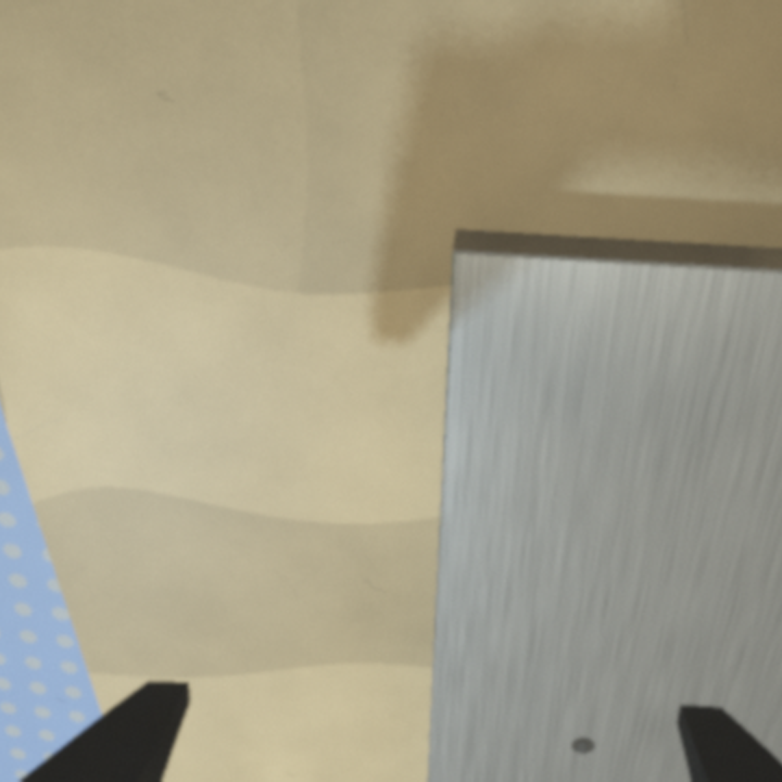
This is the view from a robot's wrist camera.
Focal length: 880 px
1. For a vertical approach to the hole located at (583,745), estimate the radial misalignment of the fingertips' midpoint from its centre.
3 in
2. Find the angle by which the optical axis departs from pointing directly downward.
30°
